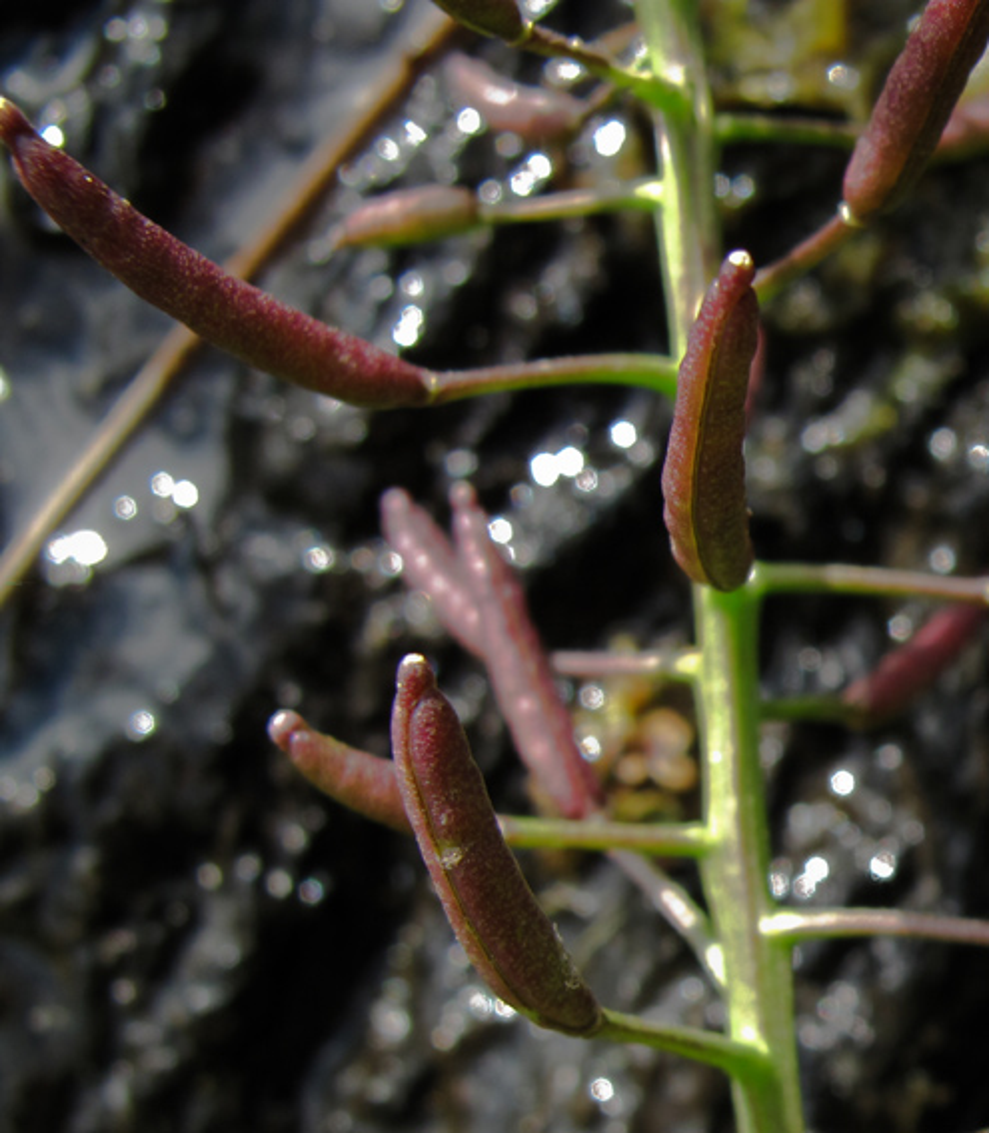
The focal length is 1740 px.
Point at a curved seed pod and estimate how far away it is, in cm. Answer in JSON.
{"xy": [480, 864], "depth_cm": 4.8}
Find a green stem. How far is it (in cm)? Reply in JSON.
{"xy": [558, 374], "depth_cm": 6.0}
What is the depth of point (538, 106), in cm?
6.7
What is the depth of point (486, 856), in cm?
4.7
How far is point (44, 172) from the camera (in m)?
0.05
